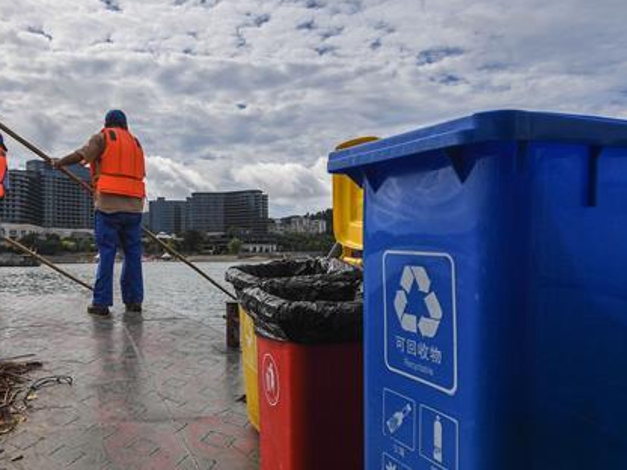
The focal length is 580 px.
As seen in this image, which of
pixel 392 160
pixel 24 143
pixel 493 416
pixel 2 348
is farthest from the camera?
pixel 24 143

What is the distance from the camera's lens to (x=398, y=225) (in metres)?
1.73

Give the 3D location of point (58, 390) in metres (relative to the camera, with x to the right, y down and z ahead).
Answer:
(-1.76, 1.08, 3.78)

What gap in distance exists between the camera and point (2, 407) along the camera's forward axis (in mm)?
3342

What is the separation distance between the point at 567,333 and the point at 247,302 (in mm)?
1387

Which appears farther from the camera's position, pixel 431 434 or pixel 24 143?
pixel 24 143

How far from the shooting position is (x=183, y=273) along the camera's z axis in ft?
96.8

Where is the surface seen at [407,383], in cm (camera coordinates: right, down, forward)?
(25, 42, 170)

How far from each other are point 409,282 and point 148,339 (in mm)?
4399

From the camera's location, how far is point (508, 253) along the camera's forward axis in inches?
54.7

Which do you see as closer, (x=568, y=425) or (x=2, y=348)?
(x=568, y=425)

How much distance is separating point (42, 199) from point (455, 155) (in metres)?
29.6

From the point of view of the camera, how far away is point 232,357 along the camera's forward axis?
5008 mm

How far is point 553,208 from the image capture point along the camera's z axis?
1.44m

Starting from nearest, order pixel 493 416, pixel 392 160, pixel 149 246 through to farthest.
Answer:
pixel 493 416 → pixel 392 160 → pixel 149 246

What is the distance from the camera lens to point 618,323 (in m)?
1.57

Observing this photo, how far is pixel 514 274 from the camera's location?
1399 millimetres

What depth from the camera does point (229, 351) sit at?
522cm

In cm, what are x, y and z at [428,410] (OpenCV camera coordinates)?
(29, 47, 162)

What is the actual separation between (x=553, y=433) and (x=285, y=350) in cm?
100

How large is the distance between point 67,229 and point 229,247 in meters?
11.5

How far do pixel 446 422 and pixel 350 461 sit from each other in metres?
0.87

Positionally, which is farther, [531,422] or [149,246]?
[149,246]
